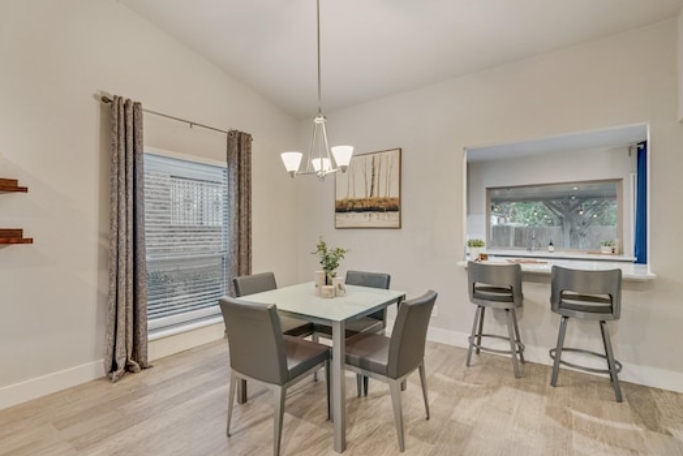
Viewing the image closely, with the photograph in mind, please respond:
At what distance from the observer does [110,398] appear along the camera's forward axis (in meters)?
2.62

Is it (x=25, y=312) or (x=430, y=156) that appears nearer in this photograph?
(x=25, y=312)

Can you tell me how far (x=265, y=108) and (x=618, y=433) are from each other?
15.1ft

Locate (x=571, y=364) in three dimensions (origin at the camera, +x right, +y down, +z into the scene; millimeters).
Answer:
(1991, 1183, 3108)

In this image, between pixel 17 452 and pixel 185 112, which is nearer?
pixel 17 452

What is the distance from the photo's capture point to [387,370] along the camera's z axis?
2052 millimetres

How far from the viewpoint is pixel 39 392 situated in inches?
103

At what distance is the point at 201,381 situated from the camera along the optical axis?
2927 mm

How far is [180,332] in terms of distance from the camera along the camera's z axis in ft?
11.7

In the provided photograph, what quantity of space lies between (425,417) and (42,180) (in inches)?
133

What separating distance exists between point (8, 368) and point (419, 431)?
300 cm

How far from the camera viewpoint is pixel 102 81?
299cm

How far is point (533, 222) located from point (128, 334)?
5437mm

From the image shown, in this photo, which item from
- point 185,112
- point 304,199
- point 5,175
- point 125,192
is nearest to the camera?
point 5,175

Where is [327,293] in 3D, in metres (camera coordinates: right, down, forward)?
(-0.11, 0.49, 2.56)

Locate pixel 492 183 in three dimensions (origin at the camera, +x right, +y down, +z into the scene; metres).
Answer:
(2.36, -0.71, 5.58)

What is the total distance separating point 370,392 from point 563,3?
3.36 m

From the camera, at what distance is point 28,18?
2554 mm

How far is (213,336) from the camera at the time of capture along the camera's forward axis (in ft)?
12.8

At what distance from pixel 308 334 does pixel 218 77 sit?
3062mm

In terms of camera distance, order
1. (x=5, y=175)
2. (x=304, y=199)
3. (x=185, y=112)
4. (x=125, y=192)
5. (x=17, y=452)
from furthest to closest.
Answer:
1. (x=304, y=199)
2. (x=185, y=112)
3. (x=125, y=192)
4. (x=5, y=175)
5. (x=17, y=452)

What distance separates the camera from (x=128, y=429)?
222 cm
